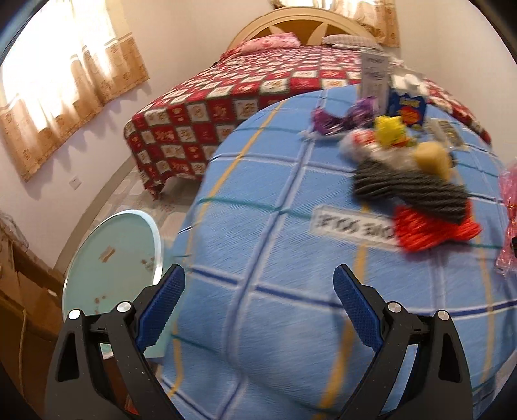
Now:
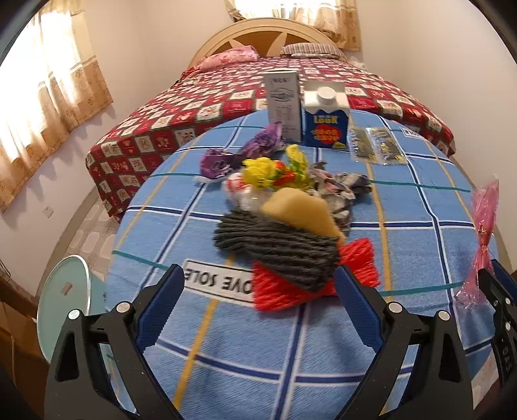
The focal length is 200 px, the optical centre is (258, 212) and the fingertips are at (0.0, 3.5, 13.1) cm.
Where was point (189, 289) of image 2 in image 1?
[331, 235]
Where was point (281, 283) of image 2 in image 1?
[427, 224]
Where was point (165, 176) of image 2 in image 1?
[259, 130]
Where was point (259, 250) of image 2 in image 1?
[415, 190]
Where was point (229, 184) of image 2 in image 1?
[356, 138]
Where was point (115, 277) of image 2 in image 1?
[219, 226]
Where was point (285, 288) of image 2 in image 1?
[430, 228]
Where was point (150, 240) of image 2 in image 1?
[262, 186]
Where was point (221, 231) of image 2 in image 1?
[360, 177]
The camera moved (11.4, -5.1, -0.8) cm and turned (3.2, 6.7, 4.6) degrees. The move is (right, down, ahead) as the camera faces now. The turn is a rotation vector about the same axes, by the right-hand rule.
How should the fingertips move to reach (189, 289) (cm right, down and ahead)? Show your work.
Same point in image 1: (331, 235)
Lens distortion: too large to triangulate
Estimated depth ≈ 17.7 cm
Right of the camera ≈ -6.8 cm
Down from the camera ≈ 7.5 cm
From the fingertips = (right, down, depth) − fingertips = (-6.8, 7.5, 17.7) − (0.0, 3.5, 13.1) = (-6.8, 4.0, 4.6) cm
Would closing now pinch that exact spot? no
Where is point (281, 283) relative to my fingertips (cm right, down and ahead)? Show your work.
Same point in image 1: (427, 224)
Lens distortion: too large to triangulate
Estimated depth ≈ 15.0 cm
Right of the camera ≈ 1.8 cm
Down from the camera ≈ 5.6 cm
From the fingertips = (right, down, depth) − fingertips = (1.8, 5.6, 15.0) − (0.0, 3.5, 13.1) = (1.8, 2.1, 1.9) cm
Would closing now pinch that exact spot? no
